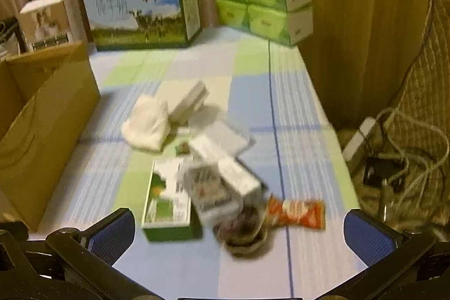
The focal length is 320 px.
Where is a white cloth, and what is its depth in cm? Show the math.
Pixel: (146, 127)
Opposite edges: (136, 148), (158, 99)
Apparent span = √((158 - 136)² + (148 - 99)²) = 54 px
True span ≈ 8.3 cm
Depth = focal length · true span / apparent span = 320 · 8.3 / 54 = 49.2 cm
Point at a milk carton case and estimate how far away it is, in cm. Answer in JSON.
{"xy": [137, 6], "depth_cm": 69.7}
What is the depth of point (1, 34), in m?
1.30
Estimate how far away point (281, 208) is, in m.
0.36
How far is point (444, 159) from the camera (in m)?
0.65
